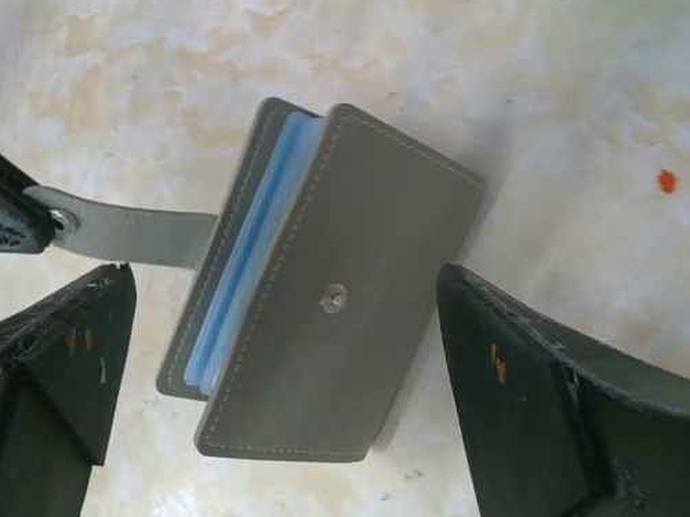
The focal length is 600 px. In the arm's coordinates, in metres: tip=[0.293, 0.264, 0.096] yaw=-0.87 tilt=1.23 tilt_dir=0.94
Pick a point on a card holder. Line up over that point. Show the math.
Card holder: at (351, 206)
Going straight down, the gripper lands at: (331, 289)
Offset right in the image ≈ 0.010 m
Offset up in the image ≈ 0.021 m
Image right, in the arm's axes = (cos(yaw), sin(yaw)) = (cos(-0.87), sin(-0.87)) = (0.645, -0.764)
Image up, in the arm's axes = (-sin(yaw), cos(yaw)) = (0.764, 0.645)
Move = offset right · image right + offset up · image up = 0.010 · (0.645, -0.764) + 0.021 · (0.764, 0.645) = (0.022, 0.006) m
Target = tip + move = (0.293, 0.264) + (0.022, 0.006) = (0.315, 0.270) m
Length of the move = √(0.022² + 0.006²) = 0.023 m
Lined up before the move (within 0.02 m)? 0.023 ≥ 0.02, so no
